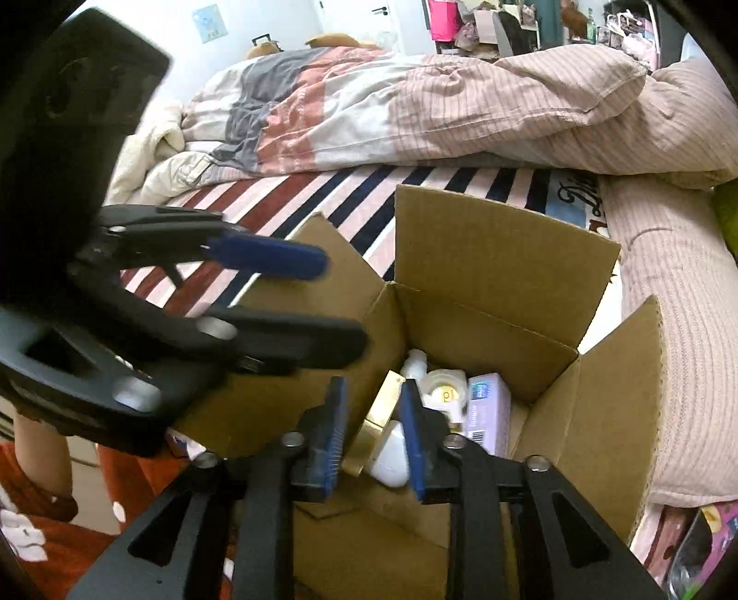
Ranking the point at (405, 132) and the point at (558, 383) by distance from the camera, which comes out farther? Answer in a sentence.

I'd go with the point at (405, 132).

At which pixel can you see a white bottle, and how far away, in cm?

(390, 450), 20.0 cm

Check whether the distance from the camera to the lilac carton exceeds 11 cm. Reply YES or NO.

YES.

